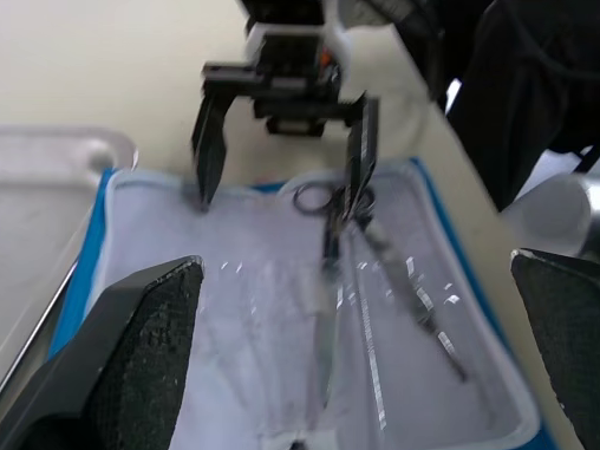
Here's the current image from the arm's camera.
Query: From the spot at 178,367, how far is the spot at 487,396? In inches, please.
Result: Somewhere around 5.3 inches.
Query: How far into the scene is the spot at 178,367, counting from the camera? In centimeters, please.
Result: 8.4 centimeters from the camera.
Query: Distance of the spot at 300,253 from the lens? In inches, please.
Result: It's about 9.1 inches away.
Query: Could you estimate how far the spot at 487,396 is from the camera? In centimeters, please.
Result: Estimated at 17.3 centimeters.
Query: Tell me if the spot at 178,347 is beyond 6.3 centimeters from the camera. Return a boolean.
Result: True
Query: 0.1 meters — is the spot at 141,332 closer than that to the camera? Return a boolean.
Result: True
